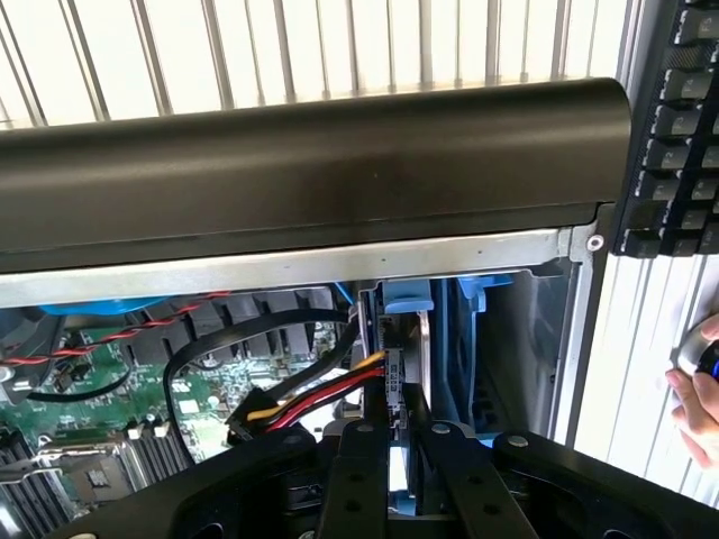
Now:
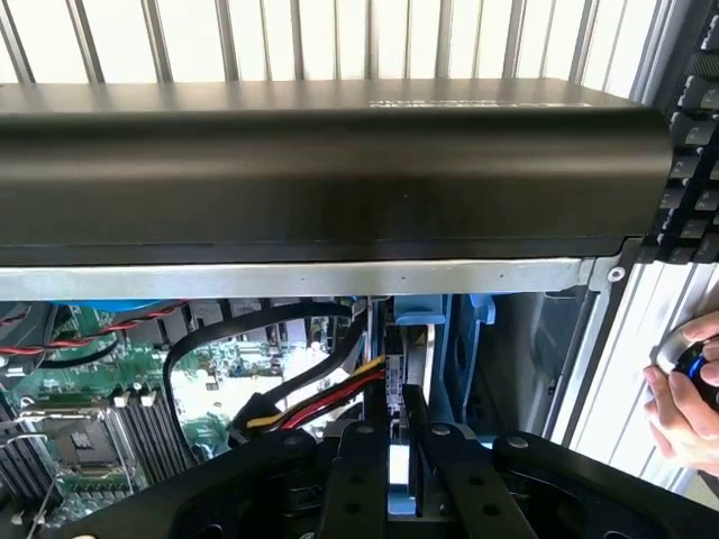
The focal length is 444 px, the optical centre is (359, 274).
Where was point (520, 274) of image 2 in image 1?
[499, 249]
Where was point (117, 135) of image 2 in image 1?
[106, 140]
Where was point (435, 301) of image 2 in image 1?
[423, 288]
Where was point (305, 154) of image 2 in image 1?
[278, 143]
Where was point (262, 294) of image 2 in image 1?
[249, 286]
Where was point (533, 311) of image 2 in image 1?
[530, 301]
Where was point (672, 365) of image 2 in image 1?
[694, 366]
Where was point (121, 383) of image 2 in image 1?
[136, 415]
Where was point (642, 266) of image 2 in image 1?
[649, 262]
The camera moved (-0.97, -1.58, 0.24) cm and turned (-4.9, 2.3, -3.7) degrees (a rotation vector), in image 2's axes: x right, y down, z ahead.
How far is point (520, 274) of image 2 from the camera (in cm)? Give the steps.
Same point in image 1: (499, 249)
Lens distortion: small
Corrected for the turn = (499, 249) rotated by (4.9, -2.3, 3.7) degrees = (483, 220)
Parallax in y = 220 - 274 = -54 px
Pixels from centre = 220 - 274 = -54 px
Depth = (focal length * move down - pixels from centre * move ahead) / parallax = (444 * (-1.58) - (-54) * 0.24) / (-54) = (-701.52 - (-12.96)) / (-54) = -688.56 / (-54) = 12.8 cm
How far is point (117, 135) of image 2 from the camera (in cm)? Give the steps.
Same point in image 1: (106, 140)
Lens distortion: small
Corrected for the turn = (106, 140) rotated by (4.9, -2.3, 3.7) degrees = (84, 76)
Parallax in y = 76 - 135 = -59 px
Pixels from centre = 76 - 274 = -198 px
Depth = (focal length * move down - pixels from centre * move ahead) / parallax = (444 * (-1.58) - (-198) * 0.24) / (-59) = (-701.52 - (-47.52)) / (-59) = -654 / (-59) = 11.1 cm
